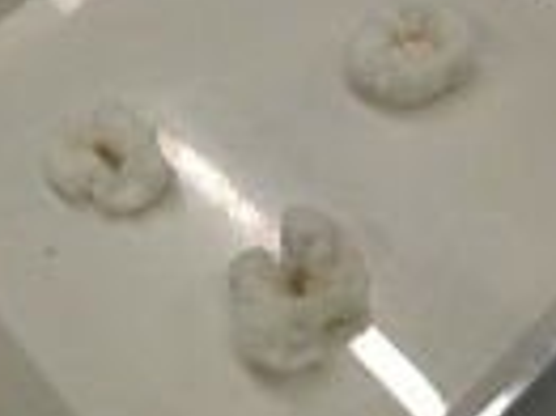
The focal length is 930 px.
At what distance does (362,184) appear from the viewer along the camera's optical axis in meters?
0.17

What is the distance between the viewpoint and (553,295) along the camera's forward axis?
0.510 feet

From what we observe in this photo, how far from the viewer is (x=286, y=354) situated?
15.1cm

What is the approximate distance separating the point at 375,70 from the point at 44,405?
0.279 feet

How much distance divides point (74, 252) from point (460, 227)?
0.07 m

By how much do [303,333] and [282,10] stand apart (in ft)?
0.26

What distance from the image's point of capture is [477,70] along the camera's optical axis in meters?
0.18

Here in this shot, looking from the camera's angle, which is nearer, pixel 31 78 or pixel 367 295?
pixel 367 295

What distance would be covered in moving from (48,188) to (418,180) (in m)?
0.07

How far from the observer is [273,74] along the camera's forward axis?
0.19 meters

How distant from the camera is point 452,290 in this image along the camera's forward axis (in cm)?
15.9

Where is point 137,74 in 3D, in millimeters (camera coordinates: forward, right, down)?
(197, -30, -29)

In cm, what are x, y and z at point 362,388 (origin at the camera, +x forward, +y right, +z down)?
(15.4, 1.4, 2.9)

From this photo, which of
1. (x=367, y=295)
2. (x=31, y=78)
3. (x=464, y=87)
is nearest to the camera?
(x=367, y=295)

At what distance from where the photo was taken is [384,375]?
15.4cm

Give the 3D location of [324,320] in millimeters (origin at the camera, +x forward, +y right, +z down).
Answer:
(153, 8, 18)

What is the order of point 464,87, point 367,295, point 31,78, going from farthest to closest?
point 31,78, point 464,87, point 367,295

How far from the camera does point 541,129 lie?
17.2 cm

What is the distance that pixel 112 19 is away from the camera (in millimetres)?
207
